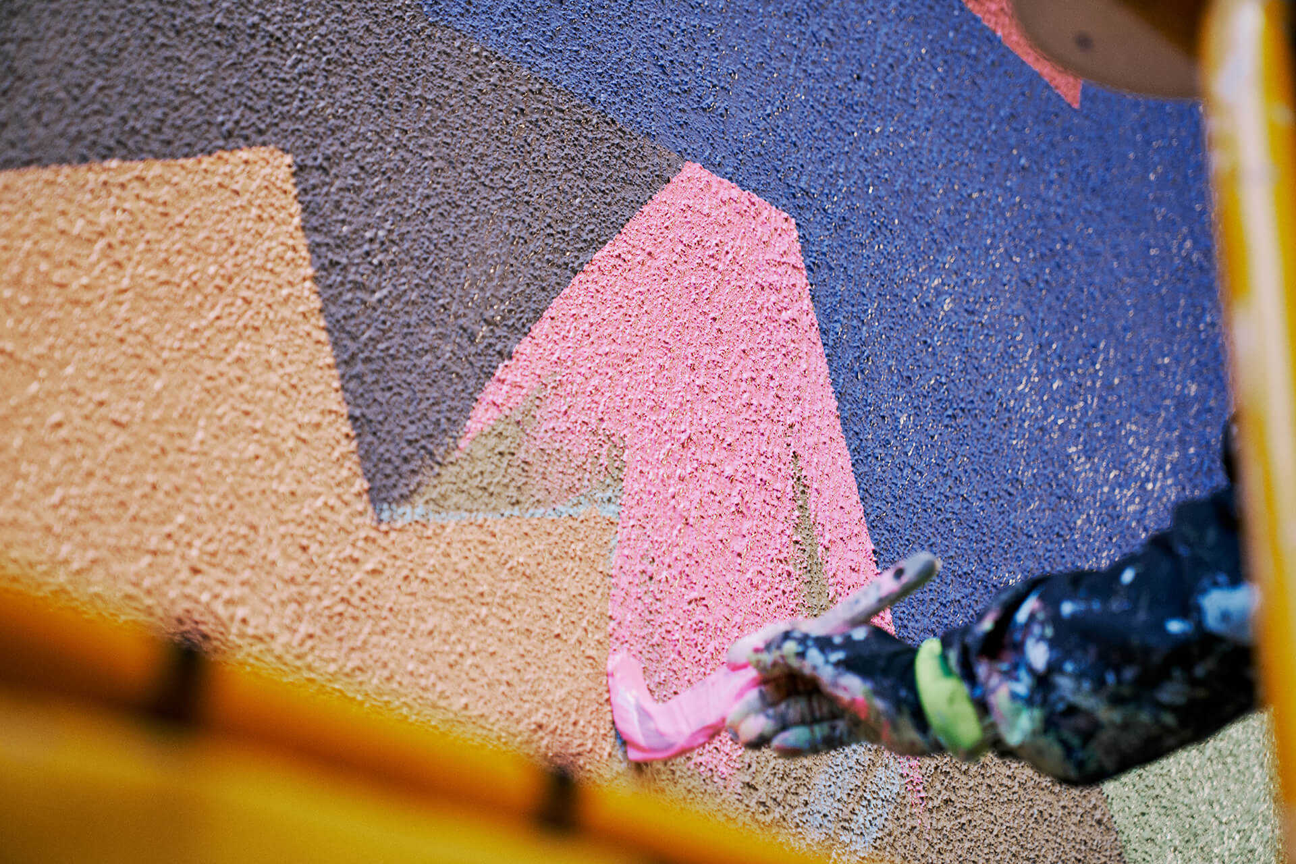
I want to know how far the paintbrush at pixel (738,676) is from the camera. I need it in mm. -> Roughly 806 millimetres.
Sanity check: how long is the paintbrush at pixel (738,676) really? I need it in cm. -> 22 centimetres or so.
